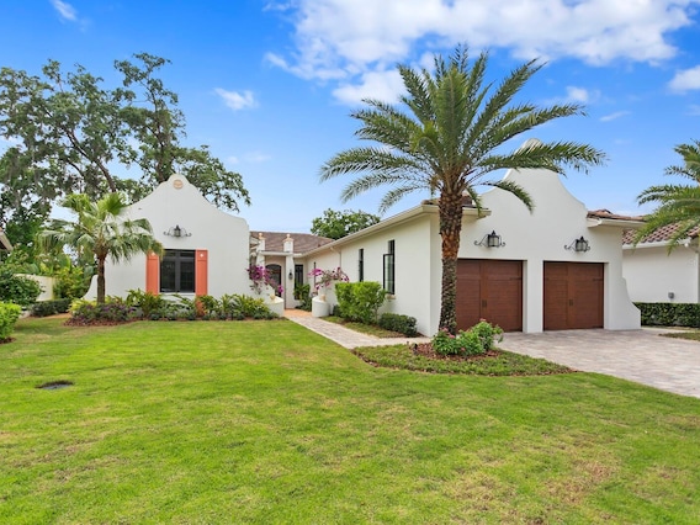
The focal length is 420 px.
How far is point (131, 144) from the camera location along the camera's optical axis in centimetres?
2649

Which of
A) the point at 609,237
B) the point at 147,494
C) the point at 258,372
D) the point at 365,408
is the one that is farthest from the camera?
the point at 609,237

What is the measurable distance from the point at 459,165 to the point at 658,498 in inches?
293

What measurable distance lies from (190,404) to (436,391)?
11.2 ft

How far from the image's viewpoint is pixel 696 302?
15998mm

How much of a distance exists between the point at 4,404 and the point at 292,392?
352 cm

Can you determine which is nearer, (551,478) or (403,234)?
(551,478)

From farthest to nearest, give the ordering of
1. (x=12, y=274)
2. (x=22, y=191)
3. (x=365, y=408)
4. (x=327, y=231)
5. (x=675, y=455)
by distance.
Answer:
(x=327, y=231) > (x=22, y=191) > (x=12, y=274) > (x=365, y=408) > (x=675, y=455)

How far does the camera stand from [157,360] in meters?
7.90

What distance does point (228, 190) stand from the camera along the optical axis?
29.1 meters

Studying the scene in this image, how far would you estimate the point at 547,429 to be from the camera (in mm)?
4693

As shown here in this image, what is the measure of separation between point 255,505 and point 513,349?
870 centimetres

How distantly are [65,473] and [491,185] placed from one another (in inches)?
389

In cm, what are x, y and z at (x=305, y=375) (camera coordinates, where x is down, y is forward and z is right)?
(189, 703, -75)

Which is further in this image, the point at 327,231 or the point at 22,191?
the point at 327,231

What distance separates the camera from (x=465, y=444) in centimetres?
420

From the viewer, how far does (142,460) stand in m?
3.59

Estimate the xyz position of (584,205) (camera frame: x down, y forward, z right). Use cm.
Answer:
(-191, 1423, 781)

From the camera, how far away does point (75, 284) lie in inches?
780

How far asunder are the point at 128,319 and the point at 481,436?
1383cm

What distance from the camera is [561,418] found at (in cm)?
509

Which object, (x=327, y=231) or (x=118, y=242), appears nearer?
(x=118, y=242)

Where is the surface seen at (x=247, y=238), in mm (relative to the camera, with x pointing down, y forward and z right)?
(-1038, 18165, -4464)
